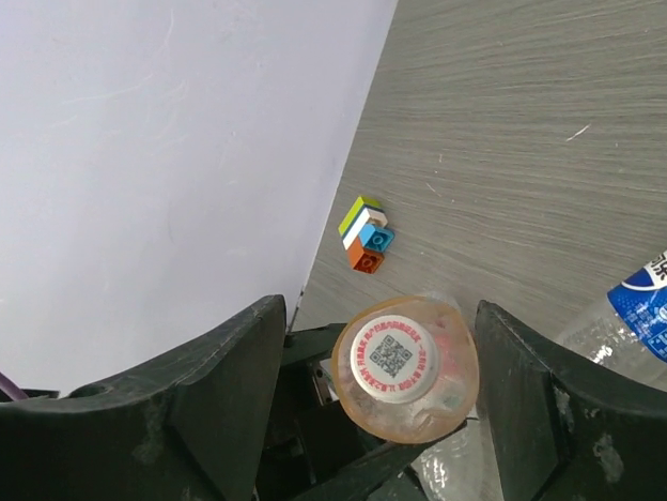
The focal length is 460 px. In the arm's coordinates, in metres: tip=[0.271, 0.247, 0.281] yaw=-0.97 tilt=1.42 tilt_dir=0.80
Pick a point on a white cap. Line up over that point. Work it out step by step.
White cap: at (394, 355)
Spot straight below the gripper: (416, 320)
Offset right in the image ~ -0.008 m
Offset up in the image ~ -0.012 m
Image right, in the arm's axes = (cos(yaw), sin(yaw)) = (cos(-0.97), sin(-0.97)) = (0.565, -0.825)
Image up, in the arm's axes = (-sin(yaw), cos(yaw)) = (0.825, 0.565)
Move = offset right * image right + offset up * image up = -0.008 * (0.565, -0.825) + (-0.012) * (0.825, 0.565) = (-0.014, 0.000) m
Target = tip + move = (0.271, 0.247) + (-0.014, 0.000) = (0.257, 0.247) m
Length of the move = sqrt((-0.014)**2 + 0.000**2) = 0.014 m
Lined up already (within 0.02 m)? 0.014 < 0.02, so yes
